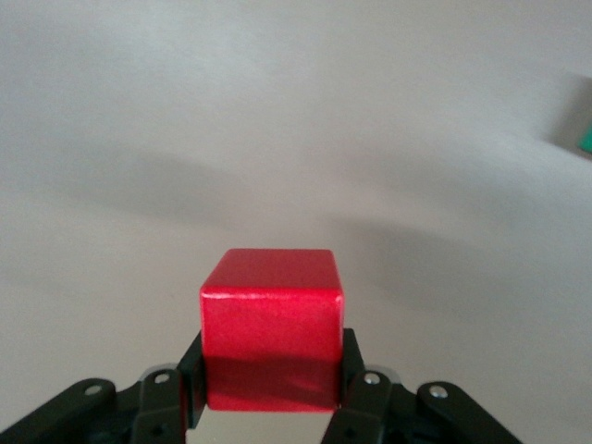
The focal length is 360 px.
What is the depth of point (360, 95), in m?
0.29
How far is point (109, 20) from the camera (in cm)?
28.7
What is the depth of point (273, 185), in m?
0.32
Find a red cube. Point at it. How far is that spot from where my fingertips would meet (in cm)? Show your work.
Where the fingertips would meet: at (276, 361), depth ≈ 16.4 cm
Red cube: at (272, 302), depth ≈ 11.9 cm
Forward = object depth - fingertip depth = 11.9 - 16.4 = -4.5 cm
Right of the fingertips ≈ 0.2 cm
Down from the fingertips ≈ -3.7 cm
Total distance = √(forward² + right² + down²) = √((-4.5)² + 0.2² + (-3.7)²) = 5.8 cm
